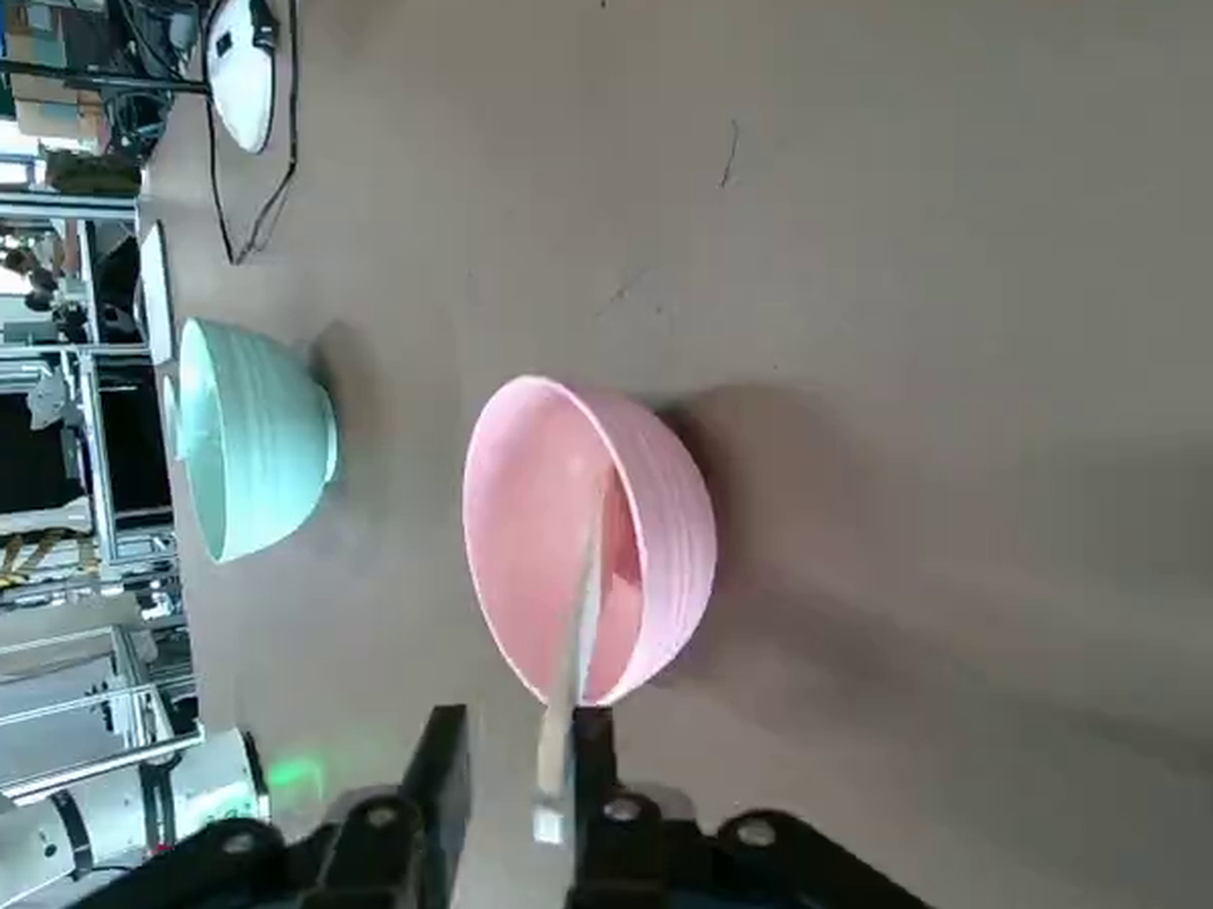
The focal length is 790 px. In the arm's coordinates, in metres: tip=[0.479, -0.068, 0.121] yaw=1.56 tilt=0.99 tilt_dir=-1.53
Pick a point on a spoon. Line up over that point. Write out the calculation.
Spoon: pixel (577, 623)
Where the gripper would land: (907, 612)
Offset right in the image ≈ -0.064 m
Offset up in the image ≈ -0.008 m
Image right, in the arm's axes = (cos(yaw), sin(yaw)) = (cos(1.56), sin(1.56)) = (0.011, 1.000)
Image up, in the arm's axes = (-sin(yaw), cos(yaw)) = (-1.000, 0.011)
Move = offset right × image right + offset up × image up = -0.064 × (0.011, 1.000) + (-0.008) × (-1.000, 0.011) = (0.007, -0.064) m
New position = tip + move = (0.479, -0.068) + (0.007, -0.064) = (0.486, -0.132) m
Length of the move = √(0.007² + (-0.064)²) = 0.064 m
Lined up to begin with (within 0.02 m)? 0.064 ≥ 0.02, so no
